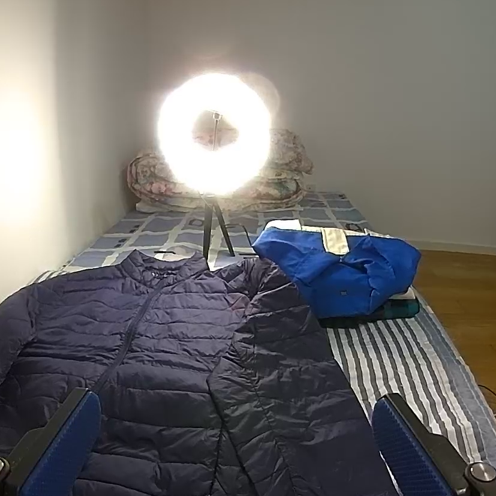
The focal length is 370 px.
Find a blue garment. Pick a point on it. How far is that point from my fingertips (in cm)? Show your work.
Where the fingertips would meet: pixel (234, 387), depth ≈ 12.9 cm
Blue garment: pixel (340, 268), depth ≈ 68.7 cm
Ahead = object depth - fingertip depth = 68.7 - 12.9 = 55.8 cm
Right of the fingertips ≈ 20.8 cm
Down from the fingertips ≈ -6.9 cm
Distance = √(ahead² + right² + down²) = √(55.8² + 20.8² + (-6.9)²) = 59.9 cm
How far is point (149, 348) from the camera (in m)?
0.599
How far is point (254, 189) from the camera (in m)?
1.460
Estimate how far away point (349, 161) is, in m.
1.789
